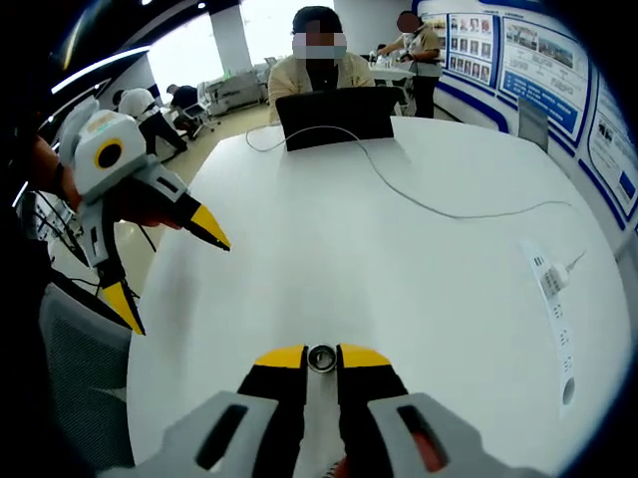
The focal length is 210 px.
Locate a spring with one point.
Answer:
(320, 359)

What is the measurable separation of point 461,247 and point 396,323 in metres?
0.13

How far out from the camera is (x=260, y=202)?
296 mm

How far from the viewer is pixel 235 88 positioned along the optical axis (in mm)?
2982

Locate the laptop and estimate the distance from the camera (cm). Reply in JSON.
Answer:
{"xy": [333, 114], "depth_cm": 33.0}

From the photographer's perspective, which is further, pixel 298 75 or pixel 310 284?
pixel 298 75

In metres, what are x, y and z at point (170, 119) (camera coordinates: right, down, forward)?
(-2.568, -2.143, 2.338)

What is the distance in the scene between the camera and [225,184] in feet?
1.12

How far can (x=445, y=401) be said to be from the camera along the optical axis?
0.408 ft

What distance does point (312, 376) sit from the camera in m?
0.16

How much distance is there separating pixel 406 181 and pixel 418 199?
0.140ft

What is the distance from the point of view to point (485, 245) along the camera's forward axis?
0.21 metres

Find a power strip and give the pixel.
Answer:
(553, 289)

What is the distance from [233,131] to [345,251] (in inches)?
126.86

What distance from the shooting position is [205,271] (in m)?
0.23

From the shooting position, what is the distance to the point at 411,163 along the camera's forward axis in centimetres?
32.2

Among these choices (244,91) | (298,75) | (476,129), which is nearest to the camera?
(476,129)

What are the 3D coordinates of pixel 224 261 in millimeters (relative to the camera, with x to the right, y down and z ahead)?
(-122, 18, 240)

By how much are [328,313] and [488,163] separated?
447 mm
